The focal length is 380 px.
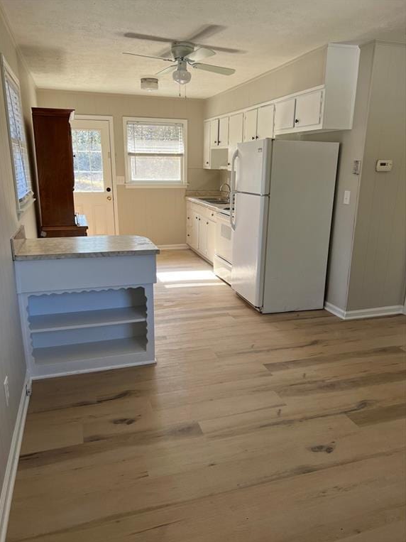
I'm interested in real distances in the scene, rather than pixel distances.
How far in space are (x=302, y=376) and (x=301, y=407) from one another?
0.38m

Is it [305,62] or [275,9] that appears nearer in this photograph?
[275,9]

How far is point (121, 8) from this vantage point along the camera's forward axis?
8.48 ft

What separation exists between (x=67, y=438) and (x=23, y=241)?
1.41 m

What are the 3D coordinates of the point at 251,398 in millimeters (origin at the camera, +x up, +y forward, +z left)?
(-825, 2464, -316)

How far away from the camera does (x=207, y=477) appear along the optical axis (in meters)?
1.83

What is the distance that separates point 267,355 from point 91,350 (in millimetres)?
1359

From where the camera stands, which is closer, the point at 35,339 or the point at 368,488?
the point at 368,488

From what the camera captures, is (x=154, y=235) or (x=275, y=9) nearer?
(x=275, y=9)

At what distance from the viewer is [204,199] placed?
624 cm

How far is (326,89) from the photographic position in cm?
335

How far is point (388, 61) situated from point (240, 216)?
1867 mm

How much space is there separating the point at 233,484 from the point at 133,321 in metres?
1.33

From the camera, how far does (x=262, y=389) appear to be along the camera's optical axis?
256cm

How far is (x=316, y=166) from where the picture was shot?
3.59m

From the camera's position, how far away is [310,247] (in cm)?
378

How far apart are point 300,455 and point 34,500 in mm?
1293

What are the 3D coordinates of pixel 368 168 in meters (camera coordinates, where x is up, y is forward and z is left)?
(0.91, 3.38, -1.48)

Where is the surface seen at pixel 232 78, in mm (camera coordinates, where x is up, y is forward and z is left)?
(2370, 4678, -362)

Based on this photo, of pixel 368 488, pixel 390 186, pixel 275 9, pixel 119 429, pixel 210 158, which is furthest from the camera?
pixel 210 158

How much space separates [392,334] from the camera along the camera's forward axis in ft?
11.2

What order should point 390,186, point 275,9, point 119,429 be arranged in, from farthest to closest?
1. point 390,186
2. point 275,9
3. point 119,429

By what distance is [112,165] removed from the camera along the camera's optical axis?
239 inches
